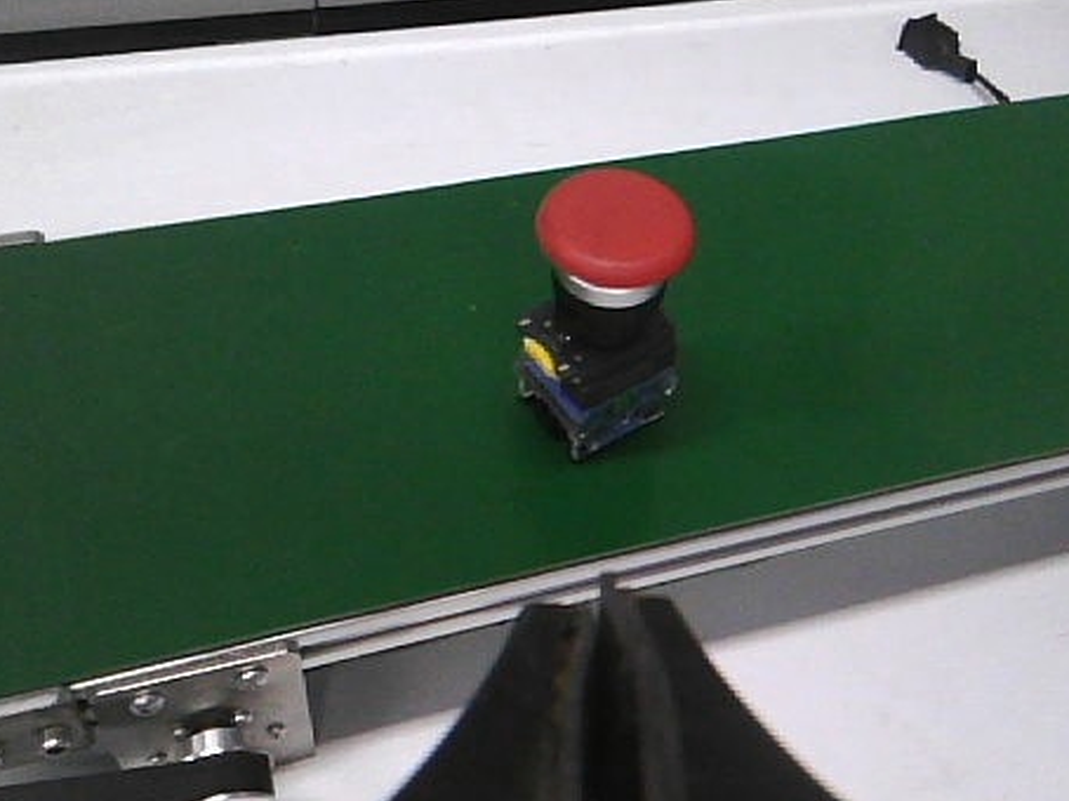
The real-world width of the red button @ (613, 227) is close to 3.6 centimetres.
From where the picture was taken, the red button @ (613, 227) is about 26.8 centimetres away.
